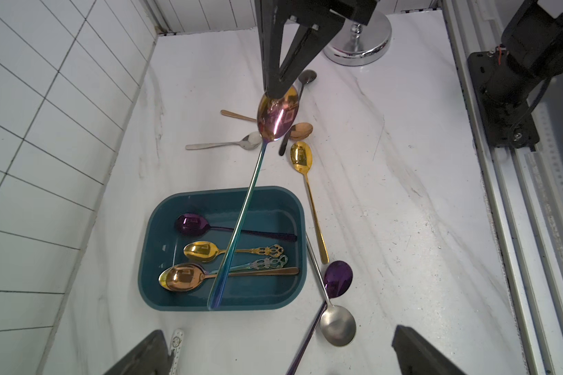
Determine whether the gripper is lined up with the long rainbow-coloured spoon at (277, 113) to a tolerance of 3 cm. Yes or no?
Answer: No
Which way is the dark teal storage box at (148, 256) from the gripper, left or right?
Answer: Left
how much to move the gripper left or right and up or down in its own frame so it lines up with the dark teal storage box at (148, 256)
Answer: Left 19.0 cm and down 13.1 cm
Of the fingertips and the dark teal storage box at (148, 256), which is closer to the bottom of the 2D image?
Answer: The fingertips
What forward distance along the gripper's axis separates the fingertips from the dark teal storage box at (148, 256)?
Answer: 21.5 cm
